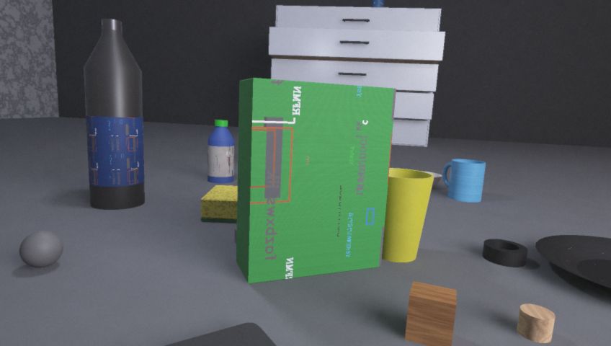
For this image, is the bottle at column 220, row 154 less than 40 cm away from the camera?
No

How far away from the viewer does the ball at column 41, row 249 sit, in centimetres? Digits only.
40.5

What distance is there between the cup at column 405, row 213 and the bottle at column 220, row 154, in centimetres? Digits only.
53.8

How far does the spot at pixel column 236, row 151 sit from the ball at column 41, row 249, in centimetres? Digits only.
111.1

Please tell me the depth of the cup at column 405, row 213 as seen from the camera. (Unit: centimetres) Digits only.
46.6

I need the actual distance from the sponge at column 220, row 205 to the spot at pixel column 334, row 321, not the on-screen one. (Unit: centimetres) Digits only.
31.6

